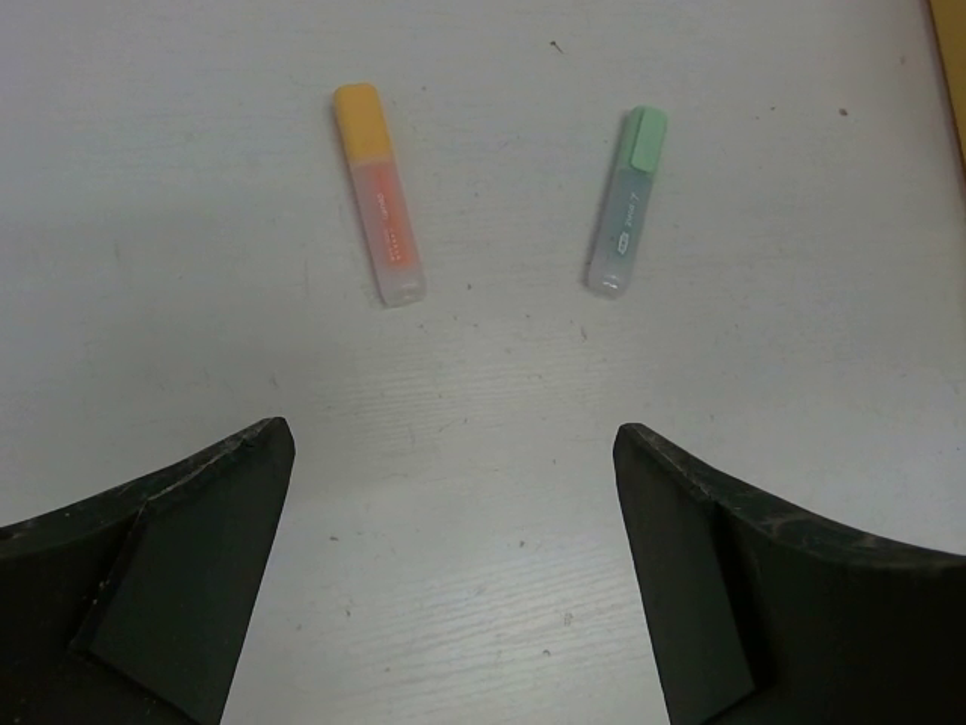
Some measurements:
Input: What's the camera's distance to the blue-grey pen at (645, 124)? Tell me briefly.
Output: The blue-grey pen at (645, 124) appears at a camera distance of 34.2 cm.
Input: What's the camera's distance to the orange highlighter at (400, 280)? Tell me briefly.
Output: The orange highlighter at (400, 280) appears at a camera distance of 30.6 cm.
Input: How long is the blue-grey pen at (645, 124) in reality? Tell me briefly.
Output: Physically, the blue-grey pen at (645, 124) is about 11.6 cm in length.
